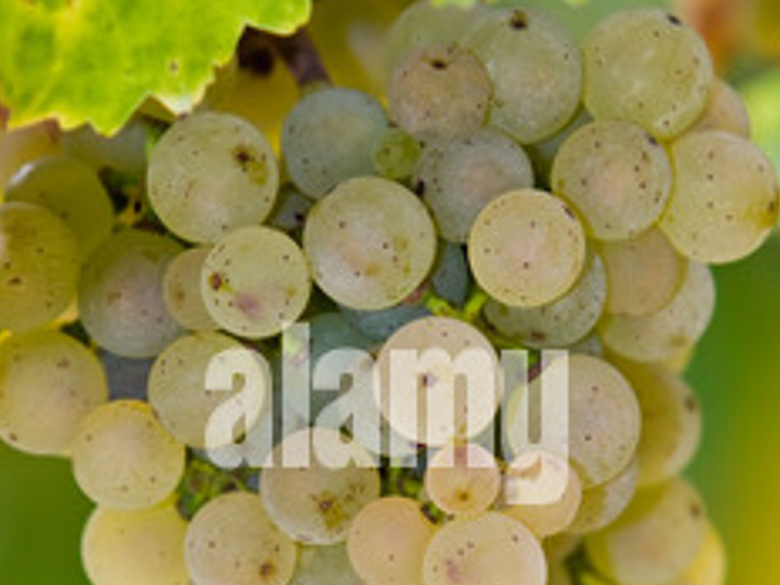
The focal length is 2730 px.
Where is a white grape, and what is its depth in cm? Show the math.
Position in the image: (371, 243)
Edges: (351, 179), (388, 307)
Size in the image = sqrt((388 - 351)^2 + (307 - 179)^2) = 133 px
True size ≈ 1.2 cm
Depth = focal length * true size / size in the image = 2730 * 1.2 / 133 = 24.6 cm
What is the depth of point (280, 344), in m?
0.268
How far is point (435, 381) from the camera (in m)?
0.253
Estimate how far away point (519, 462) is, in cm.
26.2
